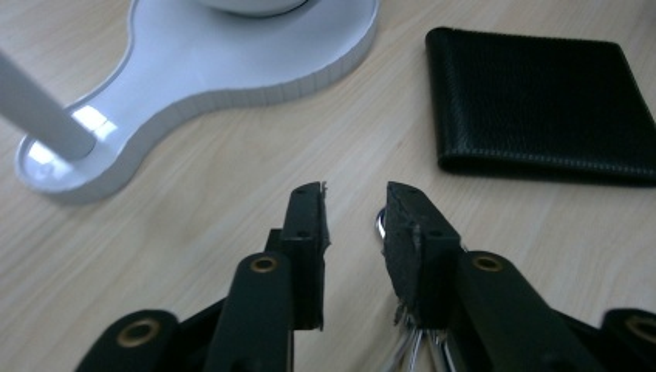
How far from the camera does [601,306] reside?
144 millimetres

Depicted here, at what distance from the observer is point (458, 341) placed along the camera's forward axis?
0.230ft

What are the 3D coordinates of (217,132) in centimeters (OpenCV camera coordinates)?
(-6.4, -3.1, 19.4)

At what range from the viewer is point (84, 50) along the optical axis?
0.759 ft

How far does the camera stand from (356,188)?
17.4 centimetres

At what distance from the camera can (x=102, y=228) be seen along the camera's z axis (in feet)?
0.55

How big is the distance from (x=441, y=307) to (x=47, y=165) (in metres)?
0.20

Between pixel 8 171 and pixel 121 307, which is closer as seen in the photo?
pixel 121 307

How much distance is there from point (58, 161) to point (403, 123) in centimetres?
18.6

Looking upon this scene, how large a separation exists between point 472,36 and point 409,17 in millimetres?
52

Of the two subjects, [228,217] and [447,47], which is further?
[447,47]

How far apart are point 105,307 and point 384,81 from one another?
0.19 meters

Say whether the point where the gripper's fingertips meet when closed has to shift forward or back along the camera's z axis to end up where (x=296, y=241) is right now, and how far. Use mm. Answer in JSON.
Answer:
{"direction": "back", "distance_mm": 36}

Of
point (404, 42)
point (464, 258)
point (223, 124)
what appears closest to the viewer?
point (464, 258)

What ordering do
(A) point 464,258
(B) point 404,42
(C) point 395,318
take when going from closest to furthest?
(A) point 464,258
(C) point 395,318
(B) point 404,42

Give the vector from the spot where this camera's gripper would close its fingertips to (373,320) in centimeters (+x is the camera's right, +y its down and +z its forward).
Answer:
(1.0, 5.0, 3.1)

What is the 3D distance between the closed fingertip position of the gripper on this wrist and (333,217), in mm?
55

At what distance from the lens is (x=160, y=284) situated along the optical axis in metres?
0.15

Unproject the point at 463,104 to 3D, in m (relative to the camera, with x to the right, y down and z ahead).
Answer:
(0.072, -0.044, 0.179)

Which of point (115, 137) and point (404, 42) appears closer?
point (115, 137)

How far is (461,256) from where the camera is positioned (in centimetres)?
7.3

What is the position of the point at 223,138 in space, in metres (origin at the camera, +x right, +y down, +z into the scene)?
(-0.060, -0.027, 0.192)

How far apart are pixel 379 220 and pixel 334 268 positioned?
3.2cm

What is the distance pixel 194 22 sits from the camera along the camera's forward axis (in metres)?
0.22

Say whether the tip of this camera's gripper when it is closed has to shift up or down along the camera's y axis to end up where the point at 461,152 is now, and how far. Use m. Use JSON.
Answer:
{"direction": "up", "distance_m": 0.024}

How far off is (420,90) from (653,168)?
0.395 feet

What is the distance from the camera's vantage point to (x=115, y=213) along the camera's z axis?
17.3 centimetres
